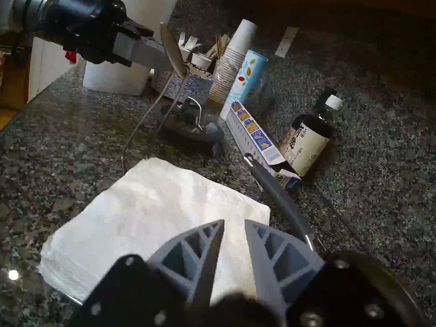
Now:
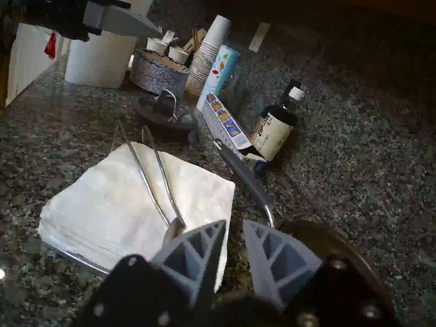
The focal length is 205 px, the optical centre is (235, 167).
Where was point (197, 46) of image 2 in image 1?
[220, 52]
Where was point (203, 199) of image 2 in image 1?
[233, 228]
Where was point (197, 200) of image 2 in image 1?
[227, 228]
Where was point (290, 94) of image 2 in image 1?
[327, 103]
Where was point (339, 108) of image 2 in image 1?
[381, 119]
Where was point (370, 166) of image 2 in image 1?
[418, 186]
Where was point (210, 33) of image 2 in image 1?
[235, 38]
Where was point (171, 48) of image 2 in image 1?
[194, 54]
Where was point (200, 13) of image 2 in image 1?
[223, 19]
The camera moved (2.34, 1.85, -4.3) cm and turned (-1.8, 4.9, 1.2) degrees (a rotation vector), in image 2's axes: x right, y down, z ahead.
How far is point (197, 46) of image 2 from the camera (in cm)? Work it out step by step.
Match in image 1: (220, 52)
Lens distortion: too large to triangulate
Estimated depth ≈ 95.0 cm
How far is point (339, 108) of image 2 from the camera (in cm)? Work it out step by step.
Match in image 1: (381, 119)
Lens distortion: too large to triangulate
Estimated depth ≈ 45.0 cm
